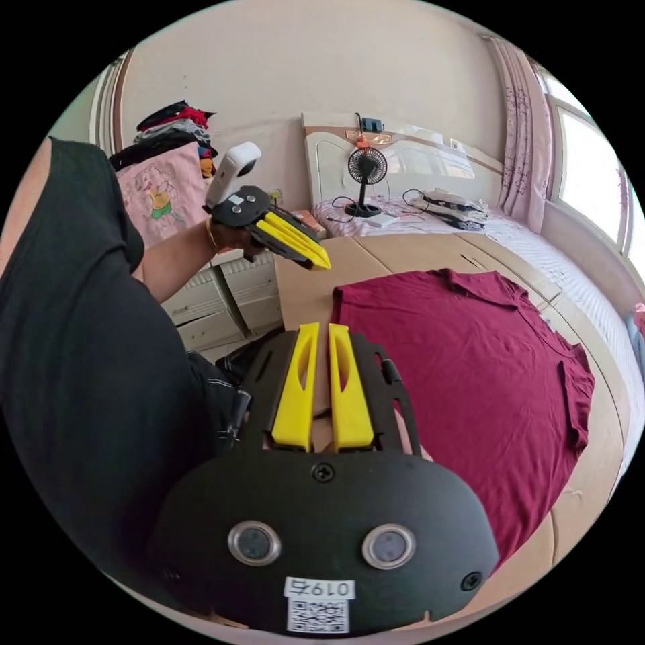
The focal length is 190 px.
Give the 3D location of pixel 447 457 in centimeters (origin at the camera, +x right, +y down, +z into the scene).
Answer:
(15.7, 16.5, 17.1)

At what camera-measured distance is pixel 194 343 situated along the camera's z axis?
1.19 meters

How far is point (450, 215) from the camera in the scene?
86.0 cm

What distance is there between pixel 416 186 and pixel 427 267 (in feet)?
4.06

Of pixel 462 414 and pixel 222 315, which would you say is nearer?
pixel 462 414

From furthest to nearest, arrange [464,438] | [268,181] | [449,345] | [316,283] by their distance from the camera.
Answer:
[268,181]
[316,283]
[449,345]
[464,438]

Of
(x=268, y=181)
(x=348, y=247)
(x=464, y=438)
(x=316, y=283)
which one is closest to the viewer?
(x=464, y=438)

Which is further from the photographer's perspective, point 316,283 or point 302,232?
point 316,283

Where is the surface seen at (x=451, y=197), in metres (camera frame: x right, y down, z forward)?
(0.769, -0.765, 0.813)

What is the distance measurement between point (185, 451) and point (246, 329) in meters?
1.22

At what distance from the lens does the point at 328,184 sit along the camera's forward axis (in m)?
1.05

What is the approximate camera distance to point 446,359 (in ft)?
0.87

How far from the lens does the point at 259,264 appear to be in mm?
946

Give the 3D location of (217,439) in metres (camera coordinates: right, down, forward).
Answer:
(-0.148, 0.159, 0.212)

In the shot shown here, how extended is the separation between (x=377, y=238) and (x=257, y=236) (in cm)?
55.3

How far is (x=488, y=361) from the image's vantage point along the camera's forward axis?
0.25 m

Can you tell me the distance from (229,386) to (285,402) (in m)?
0.31

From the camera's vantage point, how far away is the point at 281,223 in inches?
8.23

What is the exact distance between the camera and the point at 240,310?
1117mm

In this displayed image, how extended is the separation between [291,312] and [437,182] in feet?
5.75

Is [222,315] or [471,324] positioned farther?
[222,315]

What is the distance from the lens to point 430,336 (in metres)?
0.30

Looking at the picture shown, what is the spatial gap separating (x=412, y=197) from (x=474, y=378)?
1.37 meters
